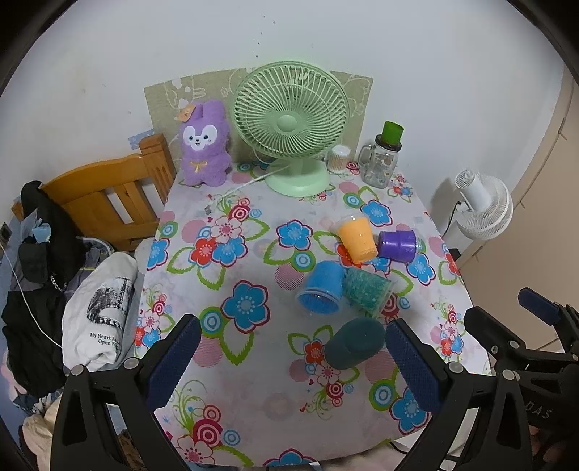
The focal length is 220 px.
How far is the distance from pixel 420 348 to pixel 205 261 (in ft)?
1.37

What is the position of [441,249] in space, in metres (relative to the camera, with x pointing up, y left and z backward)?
(0.010, -0.384, -0.478)

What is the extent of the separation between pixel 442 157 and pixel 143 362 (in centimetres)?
97.8

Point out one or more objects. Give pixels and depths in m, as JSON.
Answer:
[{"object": "orange cup", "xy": [358, 239], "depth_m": 0.409}, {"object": "purple plush toy", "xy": [205, 145], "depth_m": 0.469}, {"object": "wooden chair", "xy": [109, 196], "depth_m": 0.586}, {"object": "dark teal cup", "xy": [353, 342], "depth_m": 0.248}, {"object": "purple cup", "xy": [398, 245], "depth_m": 0.406}, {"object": "green glittery cup", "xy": [367, 292], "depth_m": 0.345}]

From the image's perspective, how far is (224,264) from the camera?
426mm

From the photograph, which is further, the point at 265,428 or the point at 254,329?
the point at 254,329

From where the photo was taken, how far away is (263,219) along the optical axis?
496 millimetres

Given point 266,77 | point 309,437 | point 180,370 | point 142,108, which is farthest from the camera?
point 142,108

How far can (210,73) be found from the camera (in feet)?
1.26

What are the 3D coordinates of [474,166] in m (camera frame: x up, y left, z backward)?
(0.393, -0.826, -0.695)

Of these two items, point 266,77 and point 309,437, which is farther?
point 266,77

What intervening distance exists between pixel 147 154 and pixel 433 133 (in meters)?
0.92

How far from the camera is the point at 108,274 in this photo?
1.665 feet

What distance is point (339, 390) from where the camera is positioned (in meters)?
0.30

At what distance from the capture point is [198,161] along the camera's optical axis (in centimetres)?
48.9

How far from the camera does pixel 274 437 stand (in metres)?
0.26

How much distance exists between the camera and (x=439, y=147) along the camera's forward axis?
628mm

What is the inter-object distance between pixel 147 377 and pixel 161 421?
0.34 meters
